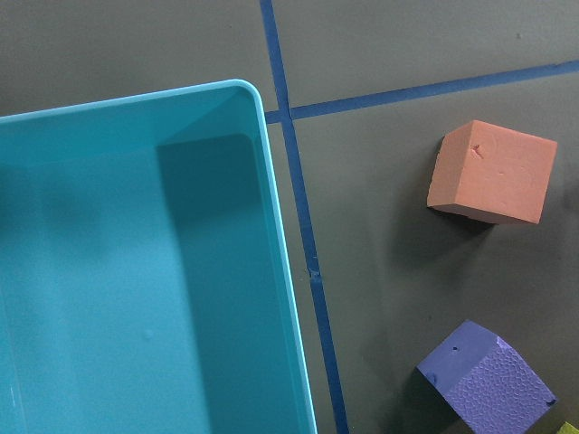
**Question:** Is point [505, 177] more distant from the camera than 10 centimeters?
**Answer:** Yes.

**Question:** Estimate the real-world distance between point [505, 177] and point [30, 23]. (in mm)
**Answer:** 392 millimeters.

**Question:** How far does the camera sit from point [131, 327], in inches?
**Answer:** 13.6 inches.

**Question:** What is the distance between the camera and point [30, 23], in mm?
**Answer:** 342 millimeters.

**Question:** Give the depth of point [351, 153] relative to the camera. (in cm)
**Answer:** 35.3 centimeters.

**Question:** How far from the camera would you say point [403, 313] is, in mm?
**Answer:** 356 millimeters.

